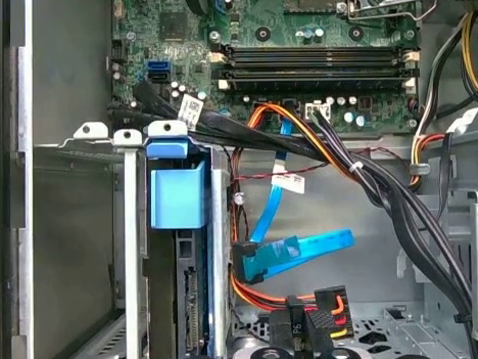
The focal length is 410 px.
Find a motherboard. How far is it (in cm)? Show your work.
Pixel: (232, 19)
Endpoints: (113, 28), (416, 28)
Size in the image = 416 - 113 = 303 px
Actual size ≈ 24.1 cm
Depth = focal length * actual size / size in the image = 410 * 24.1 / 303 = 32.6 cm
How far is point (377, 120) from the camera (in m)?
0.324
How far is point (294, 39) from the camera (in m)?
0.324
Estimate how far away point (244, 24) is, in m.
0.323
